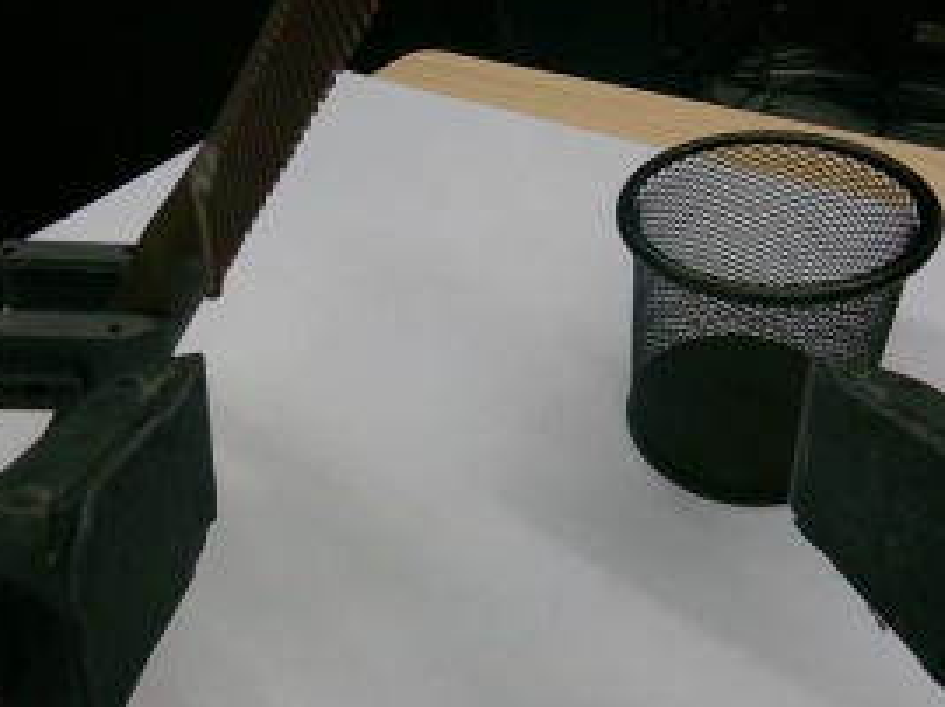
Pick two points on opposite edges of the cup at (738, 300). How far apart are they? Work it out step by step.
True size ≈ 12.5 cm
Edges: (655, 467), (819, 139)
Size in the image = √((819 - 655)² + (467 - 139)²) = 367 px
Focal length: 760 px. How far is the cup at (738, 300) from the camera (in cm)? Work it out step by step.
Depth = focal length × true size / size in the image = 760 × 12.5 / 367 = 25.9 cm
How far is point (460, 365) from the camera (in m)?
0.34
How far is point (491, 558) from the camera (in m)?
0.27
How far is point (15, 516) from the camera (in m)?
0.06
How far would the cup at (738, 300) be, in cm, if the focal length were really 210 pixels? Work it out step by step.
Depth = focal length × true size / size in the image = 210 × 12.5 / 367 = 7.2 cm
